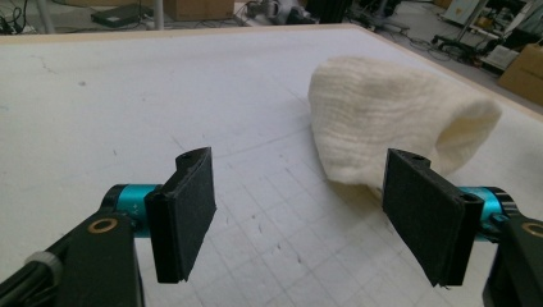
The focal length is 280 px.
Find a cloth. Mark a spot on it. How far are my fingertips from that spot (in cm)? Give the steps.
Where the fingertips would meet: pixel (295, 172), depth ≈ 11.4 cm
Cloth: pixel (387, 105), depth ≈ 21.6 cm
Ahead = object depth − fingertip depth = 21.6 − 11.4 = 10.2 cm
Right of the fingertips ≈ 8.1 cm
Down from the fingertips ≈ -4.5 cm
Distance = √(ahead² + right² + down²) = √(10.2² + 8.1² + (-4.5)²) = 13.8 cm
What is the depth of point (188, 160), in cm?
8.9
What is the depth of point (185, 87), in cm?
28.0
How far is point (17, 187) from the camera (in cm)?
16.3
